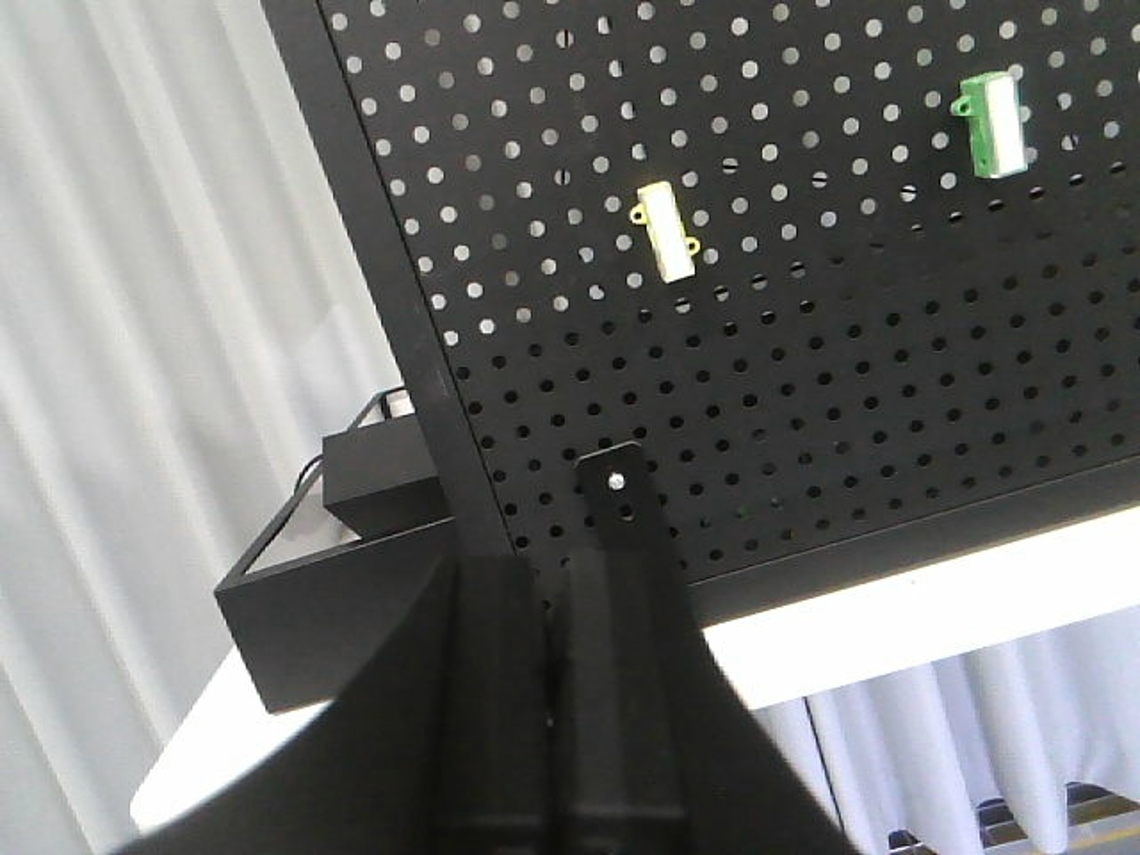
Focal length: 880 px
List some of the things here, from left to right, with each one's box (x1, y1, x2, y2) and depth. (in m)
1. black perforated metal panel: [322, 0, 1140, 581]; 0.357 m
2. black box: [322, 415, 449, 538]; 0.430 m
3. yellow and white clip: [631, 182, 700, 283]; 0.339 m
4. green and white clip: [951, 71, 1028, 180]; 0.325 m

